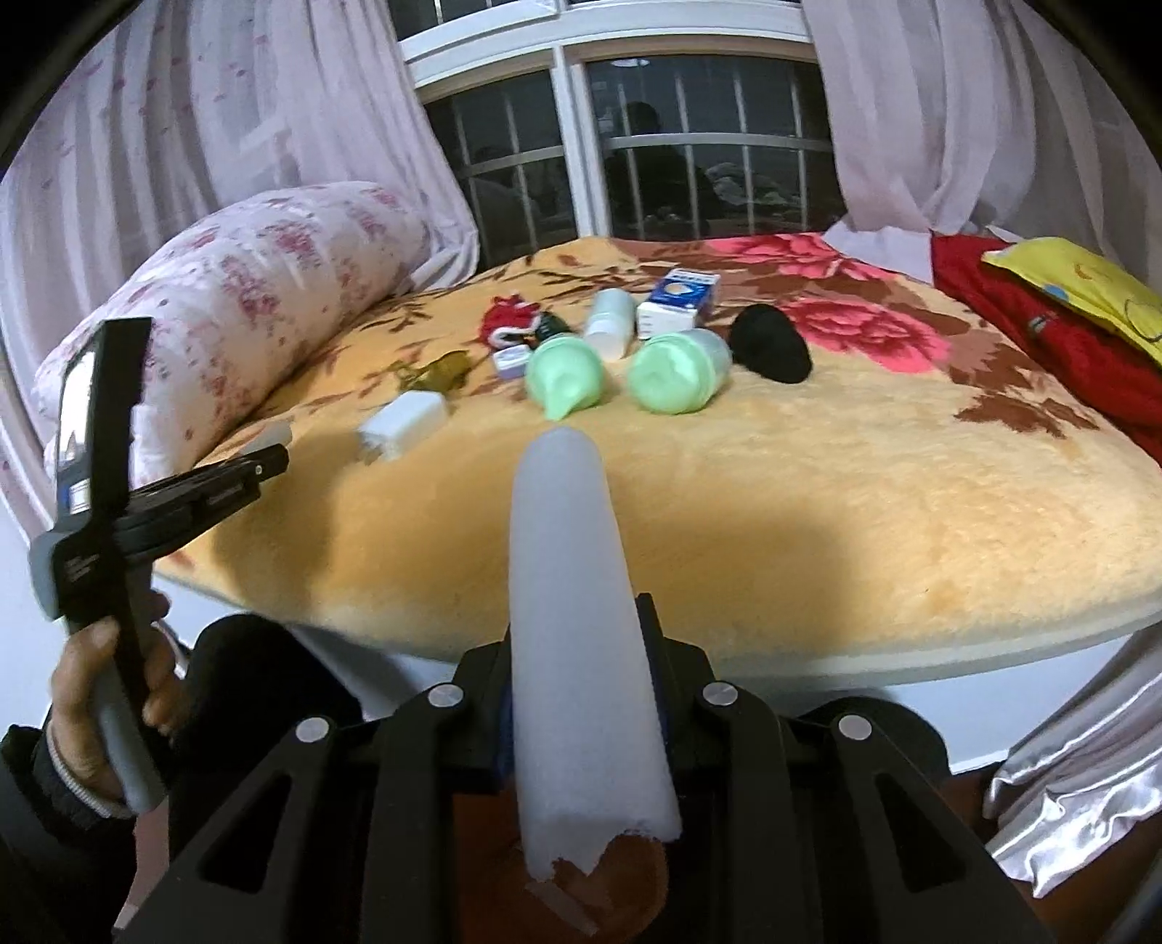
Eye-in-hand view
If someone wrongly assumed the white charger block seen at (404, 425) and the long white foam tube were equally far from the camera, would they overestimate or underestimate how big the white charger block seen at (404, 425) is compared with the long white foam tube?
underestimate
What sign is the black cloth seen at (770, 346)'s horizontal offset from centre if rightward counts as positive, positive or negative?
positive
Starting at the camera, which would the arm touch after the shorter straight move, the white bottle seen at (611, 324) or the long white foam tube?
the long white foam tube
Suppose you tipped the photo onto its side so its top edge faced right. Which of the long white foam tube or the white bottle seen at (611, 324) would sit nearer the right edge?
the white bottle
